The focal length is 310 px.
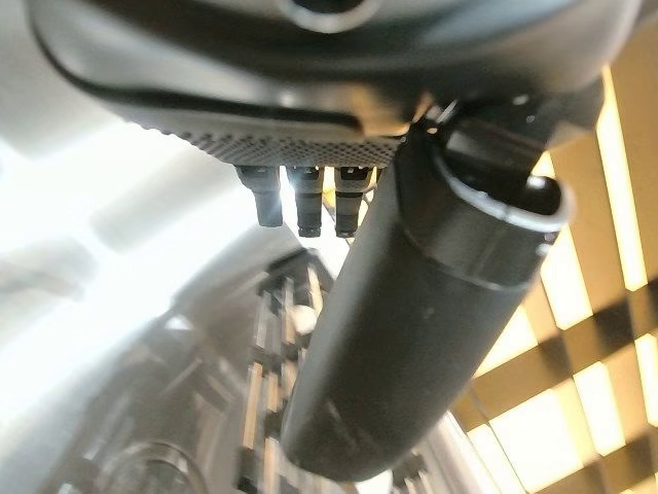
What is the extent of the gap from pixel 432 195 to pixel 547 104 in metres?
0.022

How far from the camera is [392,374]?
0.221ft

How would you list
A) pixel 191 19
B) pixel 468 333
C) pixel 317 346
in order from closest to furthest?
1. pixel 191 19
2. pixel 468 333
3. pixel 317 346

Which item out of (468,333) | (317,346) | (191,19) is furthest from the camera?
(317,346)

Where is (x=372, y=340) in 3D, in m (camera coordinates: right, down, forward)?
(0.006, 0.017, 0.067)

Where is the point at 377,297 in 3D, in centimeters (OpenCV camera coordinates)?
(0.7, 0.8, 6.3)

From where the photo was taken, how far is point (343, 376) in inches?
2.90

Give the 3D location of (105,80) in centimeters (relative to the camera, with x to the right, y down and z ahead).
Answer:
(-3.6, -2.7, 4.7)

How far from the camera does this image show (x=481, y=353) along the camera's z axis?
66 millimetres

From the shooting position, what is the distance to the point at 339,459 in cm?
8.7

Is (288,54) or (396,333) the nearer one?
(288,54)

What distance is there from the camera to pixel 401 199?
0.056 m

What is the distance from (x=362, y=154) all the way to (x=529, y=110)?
0.037 metres

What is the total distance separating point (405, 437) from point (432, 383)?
2.0 cm

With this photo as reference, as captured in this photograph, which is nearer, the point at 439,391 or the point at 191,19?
the point at 191,19

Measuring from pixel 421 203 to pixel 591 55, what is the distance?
3.0 cm

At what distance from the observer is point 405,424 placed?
7.4 cm

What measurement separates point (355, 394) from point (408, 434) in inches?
0.67

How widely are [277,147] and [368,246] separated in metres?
0.032

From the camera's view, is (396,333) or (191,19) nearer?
(191,19)

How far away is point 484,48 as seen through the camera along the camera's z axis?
0.134ft

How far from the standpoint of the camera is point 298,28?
0.039 m

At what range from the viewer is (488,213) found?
5.0 cm
